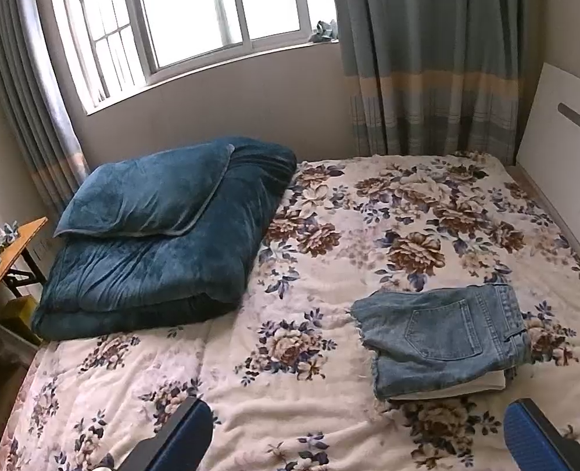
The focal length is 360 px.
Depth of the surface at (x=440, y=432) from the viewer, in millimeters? About 548 millimeters
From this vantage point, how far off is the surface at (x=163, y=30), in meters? About 1.605 meters
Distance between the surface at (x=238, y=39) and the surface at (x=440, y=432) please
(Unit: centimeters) About 181.1 centimeters
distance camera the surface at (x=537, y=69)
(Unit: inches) About 45.9 inches
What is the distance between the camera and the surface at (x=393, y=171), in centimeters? About 133.0 centimeters
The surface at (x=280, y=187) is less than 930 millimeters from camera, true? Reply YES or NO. NO
